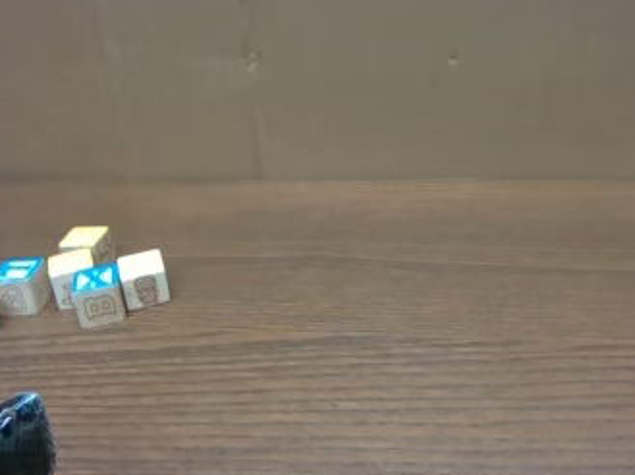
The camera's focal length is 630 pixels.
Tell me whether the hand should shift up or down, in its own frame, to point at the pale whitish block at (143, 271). Shift down.
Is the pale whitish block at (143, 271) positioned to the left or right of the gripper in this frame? Should be left.
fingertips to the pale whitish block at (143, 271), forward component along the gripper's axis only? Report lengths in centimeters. It's 30.9 cm.
